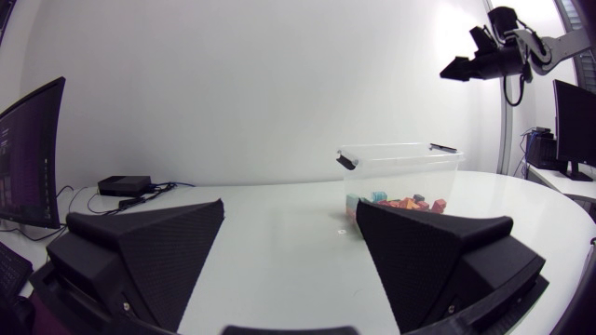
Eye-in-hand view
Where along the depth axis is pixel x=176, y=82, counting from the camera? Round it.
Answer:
Estimated at 72 cm.
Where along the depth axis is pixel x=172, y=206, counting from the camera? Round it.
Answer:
Estimated at 59 cm.
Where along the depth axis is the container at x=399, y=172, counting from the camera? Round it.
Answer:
Estimated at 36 cm.
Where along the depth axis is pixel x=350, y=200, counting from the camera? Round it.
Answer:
Estimated at 48 cm.
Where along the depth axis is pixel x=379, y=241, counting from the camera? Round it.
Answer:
Estimated at 8 cm.
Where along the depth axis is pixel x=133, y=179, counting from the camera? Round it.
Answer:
Estimated at 67 cm.
